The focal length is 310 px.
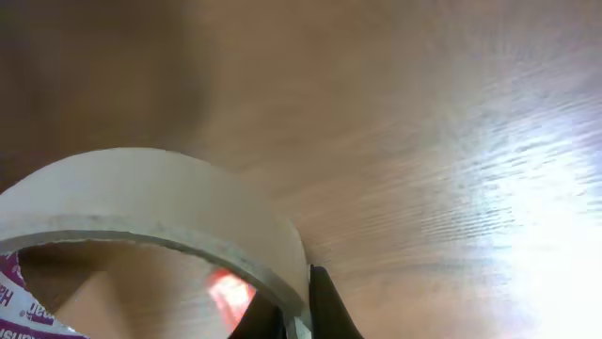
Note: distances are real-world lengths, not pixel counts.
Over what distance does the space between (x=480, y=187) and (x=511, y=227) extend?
0.107ft

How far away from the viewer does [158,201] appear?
63mm

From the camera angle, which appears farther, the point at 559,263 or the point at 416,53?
the point at 559,263

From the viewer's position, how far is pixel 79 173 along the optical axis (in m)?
0.067

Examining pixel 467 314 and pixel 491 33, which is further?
pixel 467 314

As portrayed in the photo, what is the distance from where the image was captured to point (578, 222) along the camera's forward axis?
161 mm

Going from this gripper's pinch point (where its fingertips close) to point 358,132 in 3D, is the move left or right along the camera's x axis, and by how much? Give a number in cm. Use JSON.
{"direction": "right", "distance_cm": 3.1}

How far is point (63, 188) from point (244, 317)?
0.046 m

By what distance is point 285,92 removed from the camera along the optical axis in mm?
154

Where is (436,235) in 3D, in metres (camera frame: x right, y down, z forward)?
(0.081, 0.039, 0.178)

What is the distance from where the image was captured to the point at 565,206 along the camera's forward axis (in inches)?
6.24

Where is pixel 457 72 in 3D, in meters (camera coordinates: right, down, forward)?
(0.073, -0.044, 0.138)

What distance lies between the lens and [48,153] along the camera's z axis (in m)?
0.196

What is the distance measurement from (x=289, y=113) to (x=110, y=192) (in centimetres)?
10.8

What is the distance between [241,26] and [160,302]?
22.1 centimetres

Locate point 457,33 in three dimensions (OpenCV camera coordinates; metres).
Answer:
(0.069, -0.059, 0.131)

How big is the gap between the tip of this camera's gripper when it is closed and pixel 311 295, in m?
0.021

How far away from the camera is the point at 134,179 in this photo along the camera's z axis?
2.64 inches

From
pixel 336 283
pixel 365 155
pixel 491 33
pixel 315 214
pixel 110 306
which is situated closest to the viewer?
pixel 491 33

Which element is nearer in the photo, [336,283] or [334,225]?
[334,225]

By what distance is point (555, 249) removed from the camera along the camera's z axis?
170mm

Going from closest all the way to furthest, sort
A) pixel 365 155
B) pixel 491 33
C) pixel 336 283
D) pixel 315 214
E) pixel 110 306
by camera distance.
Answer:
pixel 491 33 → pixel 365 155 → pixel 315 214 → pixel 336 283 → pixel 110 306

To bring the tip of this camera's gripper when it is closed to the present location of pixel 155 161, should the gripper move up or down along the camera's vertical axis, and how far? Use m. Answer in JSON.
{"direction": "up", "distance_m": 0.037}

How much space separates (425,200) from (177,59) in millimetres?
152

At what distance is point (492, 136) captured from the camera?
148 millimetres

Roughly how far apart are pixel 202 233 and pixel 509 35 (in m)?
0.146

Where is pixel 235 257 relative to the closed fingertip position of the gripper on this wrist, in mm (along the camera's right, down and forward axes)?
(-13, -16, -30)
